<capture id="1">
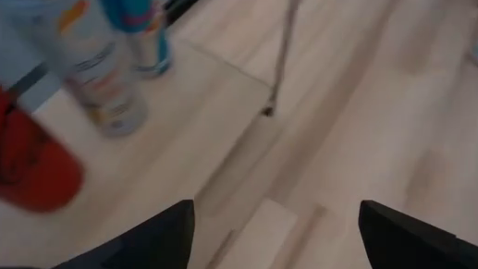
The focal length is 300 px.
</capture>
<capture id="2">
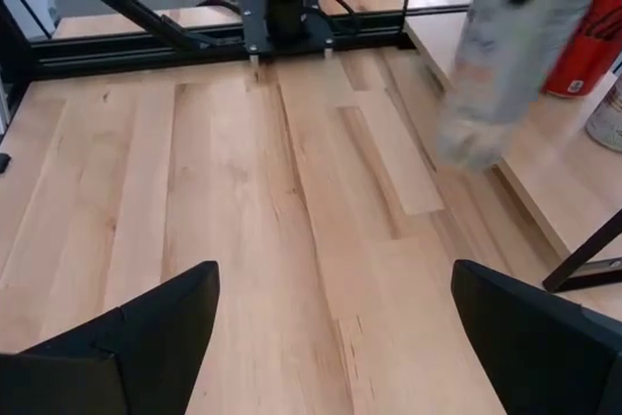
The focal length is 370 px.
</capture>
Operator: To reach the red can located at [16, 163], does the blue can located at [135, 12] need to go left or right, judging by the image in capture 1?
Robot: left
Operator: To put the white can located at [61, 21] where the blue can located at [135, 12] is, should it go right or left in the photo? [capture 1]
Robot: right
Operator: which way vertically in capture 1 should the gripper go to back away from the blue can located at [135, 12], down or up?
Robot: down
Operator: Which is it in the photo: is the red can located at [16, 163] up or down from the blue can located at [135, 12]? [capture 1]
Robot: down
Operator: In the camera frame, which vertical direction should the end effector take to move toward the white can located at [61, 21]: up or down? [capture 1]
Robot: up
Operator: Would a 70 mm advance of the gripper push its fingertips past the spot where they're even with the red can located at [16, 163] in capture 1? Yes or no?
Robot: no
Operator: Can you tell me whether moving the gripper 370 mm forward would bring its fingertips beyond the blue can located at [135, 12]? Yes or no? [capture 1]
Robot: yes
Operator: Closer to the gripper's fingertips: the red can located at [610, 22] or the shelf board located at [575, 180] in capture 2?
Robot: shelf board
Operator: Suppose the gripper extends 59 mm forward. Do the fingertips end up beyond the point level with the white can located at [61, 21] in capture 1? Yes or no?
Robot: no
